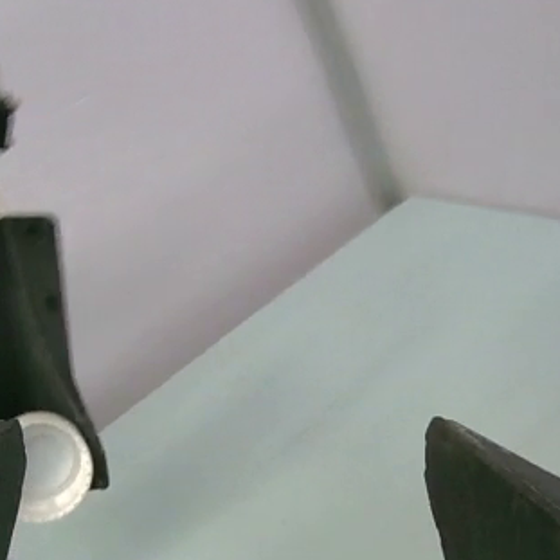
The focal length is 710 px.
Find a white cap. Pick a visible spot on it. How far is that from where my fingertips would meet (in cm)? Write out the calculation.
Where the fingertips would meet: at (222, 433), depth ≈ 14.9 cm
White cap: at (58, 476), depth ≈ 21.4 cm
Ahead = object depth − fingertip depth = 21.4 − 14.9 = 6.5 cm
Right of the fingertips ≈ -5.0 cm
Down from the fingertips ≈ 2.0 cm
Distance = √(ahead² + right² + down²) = √(6.5² + (-5.0)² + 2.0²) = 8.4 cm
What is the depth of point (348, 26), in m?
0.880
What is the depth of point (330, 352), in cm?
78.5
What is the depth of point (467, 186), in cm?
89.0
